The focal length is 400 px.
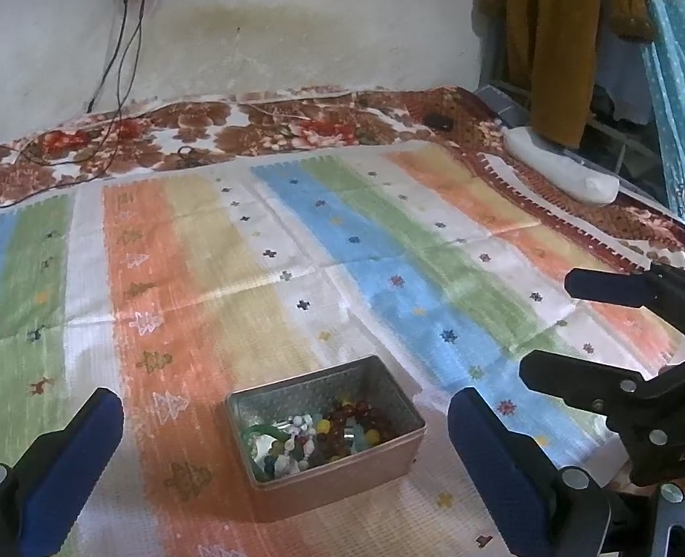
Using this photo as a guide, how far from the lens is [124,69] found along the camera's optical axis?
862mm

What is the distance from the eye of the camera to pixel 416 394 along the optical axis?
399 mm

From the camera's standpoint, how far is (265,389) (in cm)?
32.0

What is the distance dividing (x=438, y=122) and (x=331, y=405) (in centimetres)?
105.2

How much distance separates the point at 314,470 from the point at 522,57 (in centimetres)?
137.5

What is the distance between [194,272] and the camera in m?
0.53

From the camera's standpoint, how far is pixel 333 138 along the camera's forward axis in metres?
1.01

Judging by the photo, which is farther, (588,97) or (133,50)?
(588,97)

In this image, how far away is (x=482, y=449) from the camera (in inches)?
3.64

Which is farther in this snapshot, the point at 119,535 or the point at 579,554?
the point at 119,535

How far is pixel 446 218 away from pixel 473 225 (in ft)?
0.17

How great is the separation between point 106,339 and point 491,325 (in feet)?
1.60

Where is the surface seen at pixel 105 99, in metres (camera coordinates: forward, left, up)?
(0.886, 0.632, 0.500)

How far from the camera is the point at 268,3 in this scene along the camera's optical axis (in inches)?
36.76

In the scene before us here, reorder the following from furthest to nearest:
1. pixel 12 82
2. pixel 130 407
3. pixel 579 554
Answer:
pixel 12 82 → pixel 130 407 → pixel 579 554

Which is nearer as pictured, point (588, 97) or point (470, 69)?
point (588, 97)

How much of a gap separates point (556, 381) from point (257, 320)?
38.0 cm

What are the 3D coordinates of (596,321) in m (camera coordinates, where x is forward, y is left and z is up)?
(0.541, -0.403, -0.065)

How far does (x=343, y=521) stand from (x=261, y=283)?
327 mm

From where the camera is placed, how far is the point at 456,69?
4.339ft

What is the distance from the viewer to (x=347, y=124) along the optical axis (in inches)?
41.74

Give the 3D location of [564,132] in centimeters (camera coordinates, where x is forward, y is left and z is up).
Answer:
(100.4, -66.7, 42.1)

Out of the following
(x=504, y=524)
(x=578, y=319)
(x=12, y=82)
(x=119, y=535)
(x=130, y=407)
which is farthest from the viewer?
(x=12, y=82)
